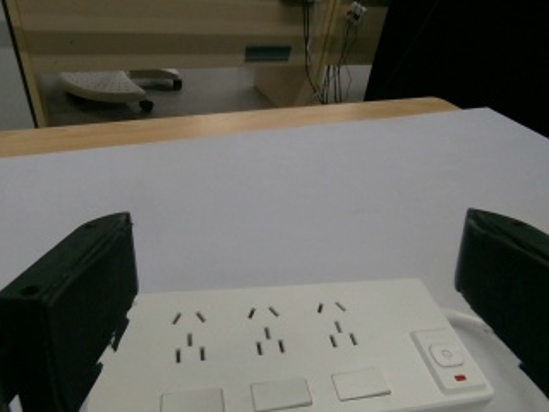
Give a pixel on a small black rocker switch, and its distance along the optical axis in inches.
I'd need a view that shows the small black rocker switch, and this one doesn't.
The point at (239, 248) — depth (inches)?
11.7 inches
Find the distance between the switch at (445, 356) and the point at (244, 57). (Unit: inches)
57.7 inches
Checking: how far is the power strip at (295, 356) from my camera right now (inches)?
8.1 inches
